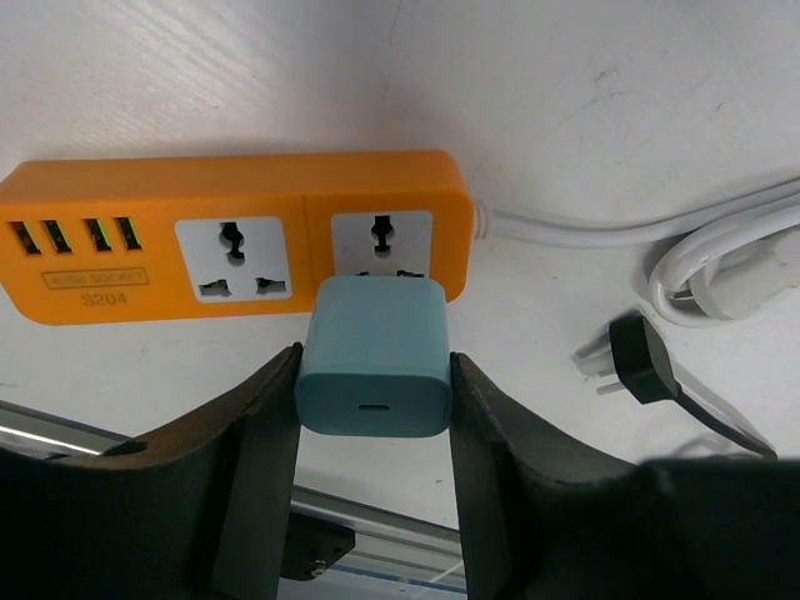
Suppose the fingers open to 70 millimeters. Is the teal charger too wide to slip between them? Write 1 for yes and 0 for no.
0

The spot occupied by the orange power strip at pixel (x=226, y=236) is where the teal charger at pixel (x=373, y=378) needs to end up; what move in the camera's left/right, up/down and forward/back directions gets it there? Give it in mm.
51 millimeters to the left; 41 millimeters up; 39 millimeters forward

